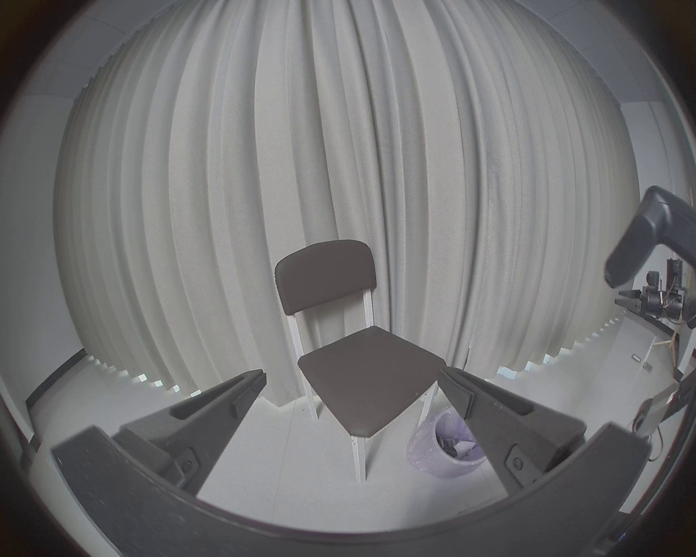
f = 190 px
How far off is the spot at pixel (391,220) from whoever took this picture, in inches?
Looks like 24.5 inches.
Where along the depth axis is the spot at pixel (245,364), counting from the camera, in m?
Roughly 0.806 metres.
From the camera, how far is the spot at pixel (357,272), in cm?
It's about 70.1 centimetres away.
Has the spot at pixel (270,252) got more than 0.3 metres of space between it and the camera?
Yes.
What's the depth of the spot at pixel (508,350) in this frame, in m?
Approximately 0.822 metres.
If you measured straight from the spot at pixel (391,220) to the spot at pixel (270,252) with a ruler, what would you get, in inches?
Just about 17.9 inches.
